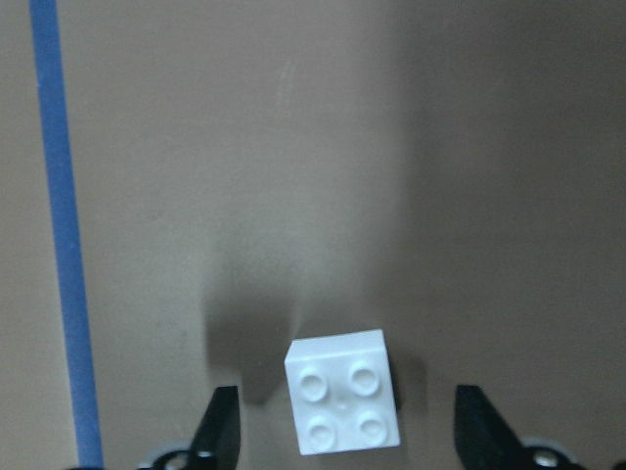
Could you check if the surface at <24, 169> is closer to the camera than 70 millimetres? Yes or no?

No.

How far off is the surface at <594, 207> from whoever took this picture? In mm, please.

154 millimetres.

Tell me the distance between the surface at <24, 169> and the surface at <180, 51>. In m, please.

0.072 metres.

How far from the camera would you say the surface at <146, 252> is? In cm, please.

16.8 centimetres.

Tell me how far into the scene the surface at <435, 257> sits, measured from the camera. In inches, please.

6.3 inches.

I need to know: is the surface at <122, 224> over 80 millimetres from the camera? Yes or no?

Yes.

